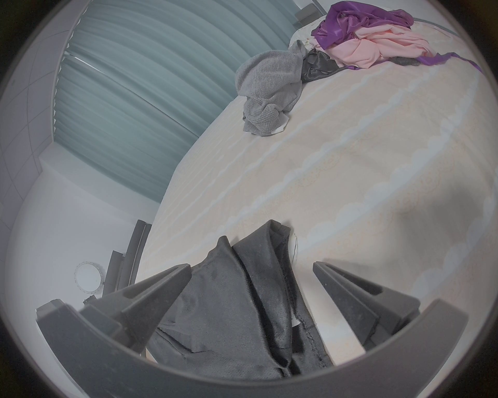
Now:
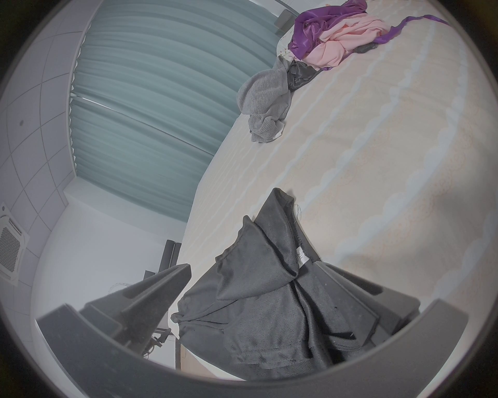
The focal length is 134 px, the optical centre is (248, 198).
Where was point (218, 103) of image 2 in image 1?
[215, 82]
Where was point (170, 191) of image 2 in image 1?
[147, 168]
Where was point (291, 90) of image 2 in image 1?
[303, 81]
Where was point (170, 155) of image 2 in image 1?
[152, 129]
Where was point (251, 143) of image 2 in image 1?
[242, 132]
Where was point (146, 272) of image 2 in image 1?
[113, 252]
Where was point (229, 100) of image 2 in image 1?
[226, 80]
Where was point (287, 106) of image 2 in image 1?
[295, 98]
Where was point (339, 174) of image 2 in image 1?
[367, 216]
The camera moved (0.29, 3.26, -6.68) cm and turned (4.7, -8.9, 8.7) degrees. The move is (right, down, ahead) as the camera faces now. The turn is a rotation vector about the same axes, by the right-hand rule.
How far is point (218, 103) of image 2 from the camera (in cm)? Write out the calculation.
Same point in image 1: (215, 82)
Lens distortion: too large to triangulate
Depth by eye ≈ 121.7 cm
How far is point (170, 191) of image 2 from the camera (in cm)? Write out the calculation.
Same point in image 1: (147, 168)
Lens distortion: too large to triangulate
Depth by eye ≈ 194.3 cm
